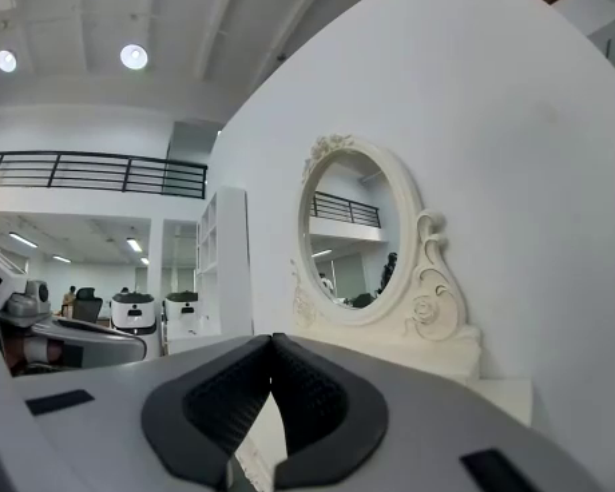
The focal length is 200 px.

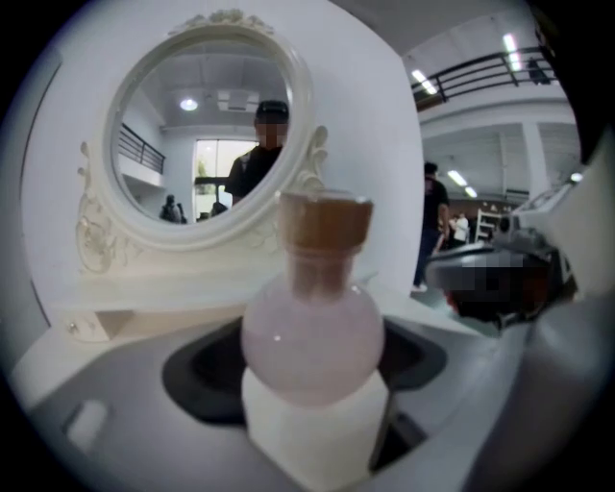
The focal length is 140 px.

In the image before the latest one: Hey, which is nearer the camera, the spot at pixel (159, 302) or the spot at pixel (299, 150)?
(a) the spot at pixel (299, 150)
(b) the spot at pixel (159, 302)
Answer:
(a) the spot at pixel (299, 150)
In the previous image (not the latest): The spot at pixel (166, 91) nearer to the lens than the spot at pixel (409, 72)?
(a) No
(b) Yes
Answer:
(a) No
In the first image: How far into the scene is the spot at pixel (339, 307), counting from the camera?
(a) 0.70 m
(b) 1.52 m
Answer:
(a) 0.70 m
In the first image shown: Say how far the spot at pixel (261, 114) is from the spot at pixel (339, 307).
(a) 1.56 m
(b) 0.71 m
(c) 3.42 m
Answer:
(a) 1.56 m
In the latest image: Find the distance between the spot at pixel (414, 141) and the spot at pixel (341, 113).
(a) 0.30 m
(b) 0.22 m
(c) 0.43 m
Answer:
(c) 0.43 m
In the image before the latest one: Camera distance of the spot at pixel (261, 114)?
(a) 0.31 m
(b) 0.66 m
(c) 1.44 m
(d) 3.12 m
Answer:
(c) 1.44 m
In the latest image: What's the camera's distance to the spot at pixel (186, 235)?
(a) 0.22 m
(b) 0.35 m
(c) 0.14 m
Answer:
(a) 0.22 m
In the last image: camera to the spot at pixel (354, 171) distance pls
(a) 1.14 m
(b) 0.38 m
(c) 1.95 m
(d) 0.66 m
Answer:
(b) 0.38 m
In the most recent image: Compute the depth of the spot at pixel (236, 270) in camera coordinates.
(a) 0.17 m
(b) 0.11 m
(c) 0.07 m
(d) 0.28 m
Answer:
(d) 0.28 m
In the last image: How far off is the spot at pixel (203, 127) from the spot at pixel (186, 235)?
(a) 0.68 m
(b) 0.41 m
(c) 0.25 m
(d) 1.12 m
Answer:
(c) 0.25 m
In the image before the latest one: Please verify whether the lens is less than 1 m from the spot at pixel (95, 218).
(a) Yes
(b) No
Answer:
(b) No
